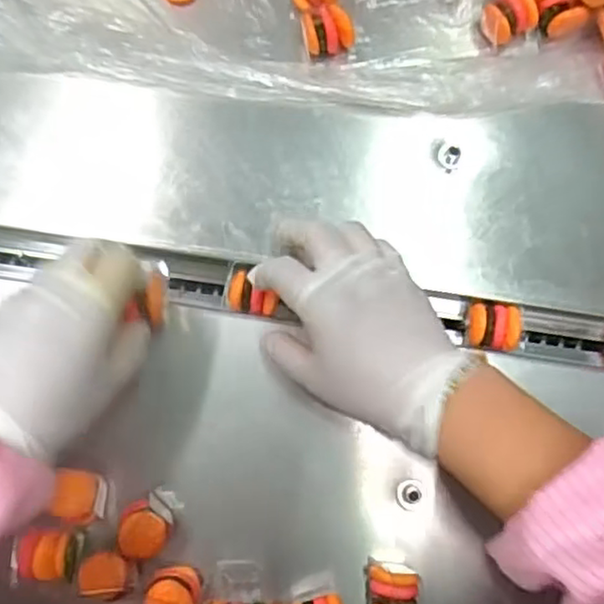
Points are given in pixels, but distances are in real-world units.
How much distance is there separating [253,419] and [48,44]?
29.9 cm

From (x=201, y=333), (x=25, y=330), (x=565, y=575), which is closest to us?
(x=565, y=575)

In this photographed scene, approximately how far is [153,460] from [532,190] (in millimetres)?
310

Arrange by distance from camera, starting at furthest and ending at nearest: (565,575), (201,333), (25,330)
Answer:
(201,333) → (25,330) → (565,575)

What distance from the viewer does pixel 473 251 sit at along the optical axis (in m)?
0.456

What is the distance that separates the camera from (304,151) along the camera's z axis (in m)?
0.463

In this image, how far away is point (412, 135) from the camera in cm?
46.3

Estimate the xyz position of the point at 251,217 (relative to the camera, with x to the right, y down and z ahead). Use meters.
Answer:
(-0.034, -0.057, 0.456)

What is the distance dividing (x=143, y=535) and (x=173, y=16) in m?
0.351

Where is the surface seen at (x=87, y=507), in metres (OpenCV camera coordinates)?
(-0.128, 0.122, 0.399)

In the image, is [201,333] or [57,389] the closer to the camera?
[57,389]

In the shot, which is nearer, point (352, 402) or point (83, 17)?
point (352, 402)

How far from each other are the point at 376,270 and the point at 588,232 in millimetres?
175

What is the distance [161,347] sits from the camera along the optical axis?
439 millimetres

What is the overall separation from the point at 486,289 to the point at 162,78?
0.266 meters

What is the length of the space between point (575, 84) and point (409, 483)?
29.8 centimetres

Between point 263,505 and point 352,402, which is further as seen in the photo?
point 263,505

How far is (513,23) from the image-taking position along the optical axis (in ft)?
1.500

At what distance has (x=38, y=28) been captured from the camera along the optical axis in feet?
1.552

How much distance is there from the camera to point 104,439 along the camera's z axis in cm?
43.4

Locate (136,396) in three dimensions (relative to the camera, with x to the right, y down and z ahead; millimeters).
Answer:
(-108, 62, 437)

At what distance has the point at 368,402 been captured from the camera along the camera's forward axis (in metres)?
0.354

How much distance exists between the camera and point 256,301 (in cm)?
44.6
